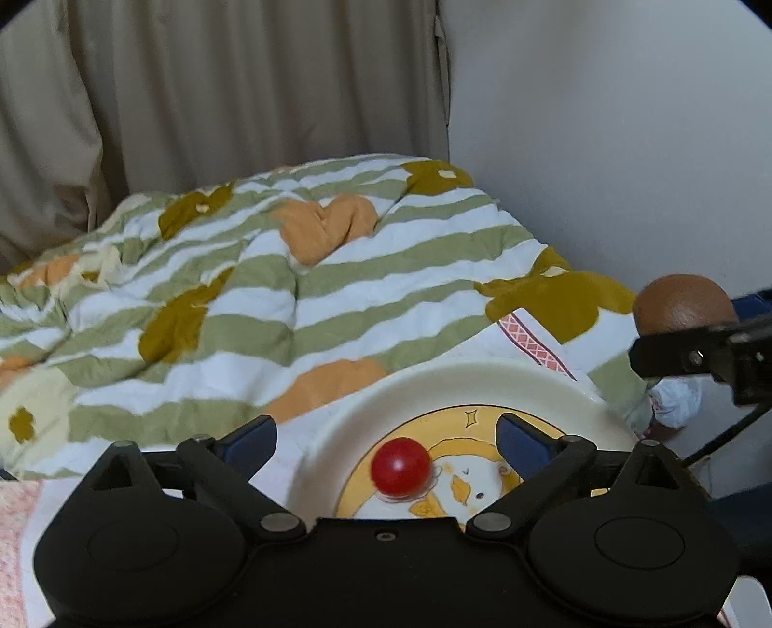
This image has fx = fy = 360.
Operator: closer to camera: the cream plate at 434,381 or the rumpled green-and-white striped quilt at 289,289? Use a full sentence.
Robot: Of the cream plate at 434,381 and the rumpled green-and-white striped quilt at 289,289, the lower depth value goes to the cream plate.
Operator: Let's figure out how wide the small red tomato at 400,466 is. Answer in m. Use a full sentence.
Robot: A grasp on the small red tomato at 400,466 requires a jaw opening of about 0.033 m.
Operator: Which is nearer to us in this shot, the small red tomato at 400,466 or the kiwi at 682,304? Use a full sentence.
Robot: From the camera's viewpoint, the closer of the small red tomato at 400,466 and the kiwi at 682,304 is the kiwi.
